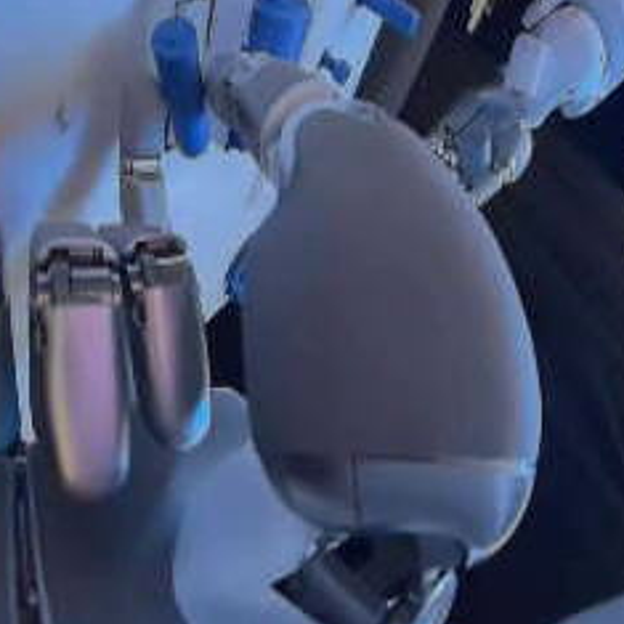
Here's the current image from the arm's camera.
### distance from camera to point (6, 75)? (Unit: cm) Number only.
6.3

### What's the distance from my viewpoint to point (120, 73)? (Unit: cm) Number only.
9.8

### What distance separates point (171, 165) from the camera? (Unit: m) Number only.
0.157

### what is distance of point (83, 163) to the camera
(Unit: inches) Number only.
4.3

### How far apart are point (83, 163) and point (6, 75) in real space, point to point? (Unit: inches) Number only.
1.9

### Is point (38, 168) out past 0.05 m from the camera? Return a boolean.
true

